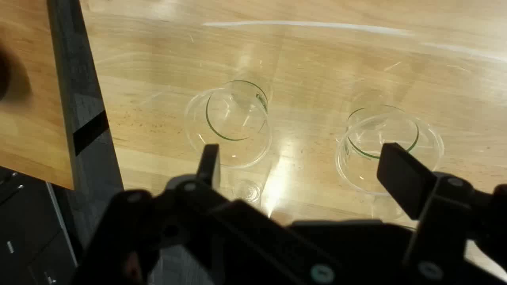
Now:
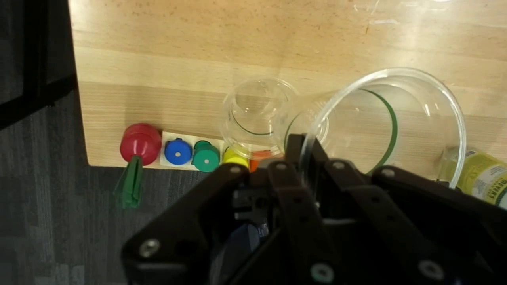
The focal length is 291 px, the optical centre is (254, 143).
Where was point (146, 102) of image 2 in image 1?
[165, 184]
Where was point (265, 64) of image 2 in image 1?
[254, 171]
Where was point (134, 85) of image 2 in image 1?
[155, 173]
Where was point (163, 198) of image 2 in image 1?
hidden
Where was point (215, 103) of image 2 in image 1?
hidden
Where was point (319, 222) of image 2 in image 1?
on the gripper
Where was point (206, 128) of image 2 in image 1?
hidden
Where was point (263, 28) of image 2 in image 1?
[252, 147]
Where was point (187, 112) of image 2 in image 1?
hidden
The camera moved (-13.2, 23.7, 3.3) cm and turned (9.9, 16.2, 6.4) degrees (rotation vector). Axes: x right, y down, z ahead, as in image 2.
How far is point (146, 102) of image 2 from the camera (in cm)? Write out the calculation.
Match in image 1: (165, 184)
Lens distortion: small
With the camera's turn undone = (165, 184) rotated by (-9.9, -16.2, -6.4) degrees = (66, 264)
Shift in y = 264 − 102 = 162 px
Pixels from centre = 264 − 143 = 121 px
Depth = (focal length × move down − pixels from centre × move ahead) / shift = (291 × 23.7 − 121 × 3.3) / 162 = (6896.7 − 399.3) / 162 = 6497.4 / 162 = 40.1 cm
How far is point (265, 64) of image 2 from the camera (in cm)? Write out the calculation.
Match in image 1: (254, 171)
Lens distortion: small
With the camera's turn undone = (254, 171) rotated by (-9.9, -16.2, -6.4) degrees = (174, 230)
Shift in y = 230 − 64 = 166 px
Pixels from centre = 230 − 143 = 87 px
Depth = (focal length × move down − pixels from centre × move ahead) / shift = (291 × 23.7 − 87 × 3.3) / 166 = (6896.7 − 287.1) / 166 = 6609.6 / 166 = 39.8 cm
